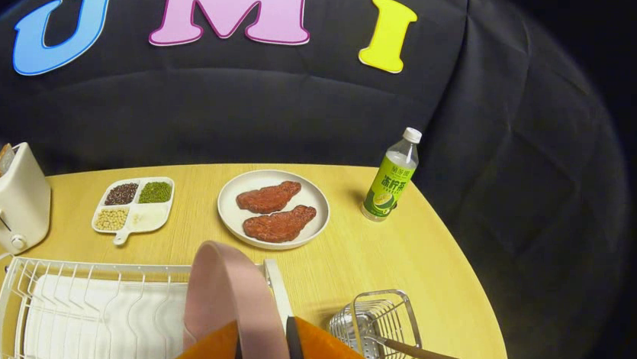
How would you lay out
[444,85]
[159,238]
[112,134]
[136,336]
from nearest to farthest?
[136,336]
[159,238]
[112,134]
[444,85]

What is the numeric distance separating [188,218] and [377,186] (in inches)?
13.54

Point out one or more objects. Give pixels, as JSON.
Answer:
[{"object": "pink plate", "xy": [235, 310]}]

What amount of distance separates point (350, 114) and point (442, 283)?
1.737 ft

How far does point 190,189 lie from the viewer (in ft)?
1.468

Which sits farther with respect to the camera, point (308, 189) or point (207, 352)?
point (308, 189)

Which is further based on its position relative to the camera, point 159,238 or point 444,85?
point 444,85

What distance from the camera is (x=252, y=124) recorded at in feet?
1.941

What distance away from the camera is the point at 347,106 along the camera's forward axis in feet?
2.174

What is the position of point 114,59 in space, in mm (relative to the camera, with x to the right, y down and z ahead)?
(-405, -336, 344)

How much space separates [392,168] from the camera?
425 mm

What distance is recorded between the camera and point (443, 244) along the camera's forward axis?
0.474 metres

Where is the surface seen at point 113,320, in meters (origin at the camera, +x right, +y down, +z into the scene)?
(-0.253, 0.195, 0.183)

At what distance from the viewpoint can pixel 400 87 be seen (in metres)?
0.685

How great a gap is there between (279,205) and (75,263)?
345 millimetres

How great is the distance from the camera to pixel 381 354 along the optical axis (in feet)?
0.750

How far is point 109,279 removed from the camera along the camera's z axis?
230mm

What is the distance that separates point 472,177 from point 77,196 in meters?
1.137
